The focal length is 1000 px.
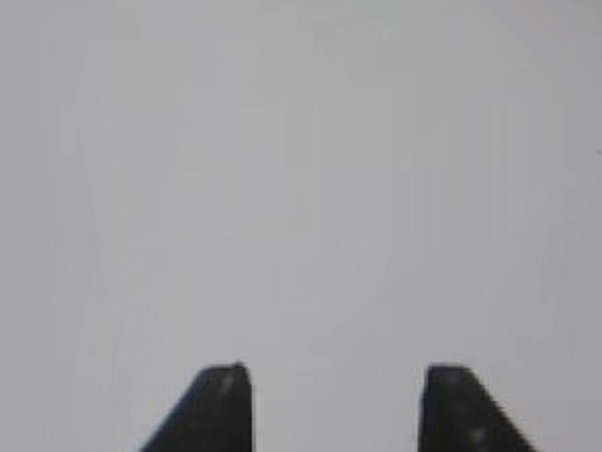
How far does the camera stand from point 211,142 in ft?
1.300

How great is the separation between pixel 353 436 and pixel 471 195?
112 mm

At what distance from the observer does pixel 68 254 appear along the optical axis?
0.361 metres

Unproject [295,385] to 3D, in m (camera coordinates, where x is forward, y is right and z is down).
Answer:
(0.335, -0.002, 0.053)

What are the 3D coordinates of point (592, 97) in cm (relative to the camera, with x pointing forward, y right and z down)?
(42.3, 12.4, -5.5)

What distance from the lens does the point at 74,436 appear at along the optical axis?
0.320m

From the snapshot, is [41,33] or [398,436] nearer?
[398,436]

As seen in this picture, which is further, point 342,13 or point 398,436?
point 342,13

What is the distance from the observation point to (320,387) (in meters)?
0.335

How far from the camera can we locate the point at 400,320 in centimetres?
35.2

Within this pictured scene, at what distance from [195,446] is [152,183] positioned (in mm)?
292

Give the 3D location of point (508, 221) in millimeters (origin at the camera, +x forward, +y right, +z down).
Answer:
(381, 79, -2)

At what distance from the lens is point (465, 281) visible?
0.363 metres

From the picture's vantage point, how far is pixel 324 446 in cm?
32.3

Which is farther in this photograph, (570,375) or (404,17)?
(404,17)

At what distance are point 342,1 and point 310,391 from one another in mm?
197

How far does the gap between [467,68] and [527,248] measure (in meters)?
0.096

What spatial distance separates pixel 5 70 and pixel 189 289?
133 millimetres

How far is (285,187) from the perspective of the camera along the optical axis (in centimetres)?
38.5

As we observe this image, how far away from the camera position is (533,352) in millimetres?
347

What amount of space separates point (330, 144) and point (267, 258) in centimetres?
6.1
